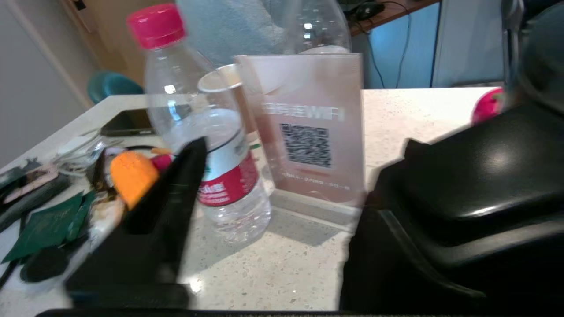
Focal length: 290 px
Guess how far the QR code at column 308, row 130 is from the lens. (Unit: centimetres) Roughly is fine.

approximately 24 centimetres

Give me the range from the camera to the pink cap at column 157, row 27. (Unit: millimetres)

approximately 169 millimetres

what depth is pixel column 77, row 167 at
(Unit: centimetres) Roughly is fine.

approximately 42 centimetres

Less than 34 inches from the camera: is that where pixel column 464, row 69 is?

no

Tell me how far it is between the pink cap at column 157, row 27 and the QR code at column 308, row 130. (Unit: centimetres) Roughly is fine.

approximately 13 centimetres

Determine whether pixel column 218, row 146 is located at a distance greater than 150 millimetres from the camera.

yes

